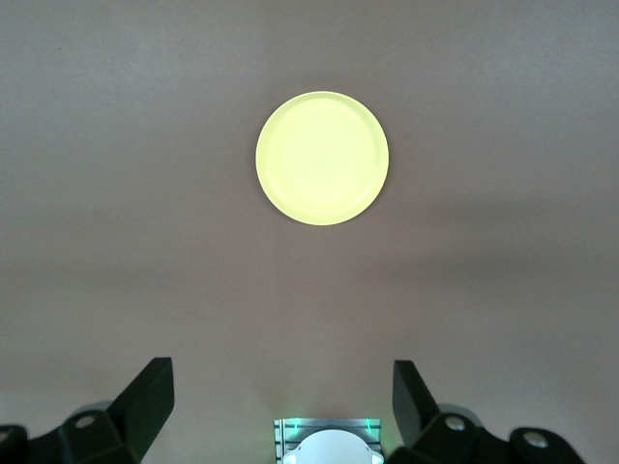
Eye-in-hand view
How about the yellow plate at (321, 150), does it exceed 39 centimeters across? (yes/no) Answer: no
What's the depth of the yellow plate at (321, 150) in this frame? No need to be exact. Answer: 0.53 meters
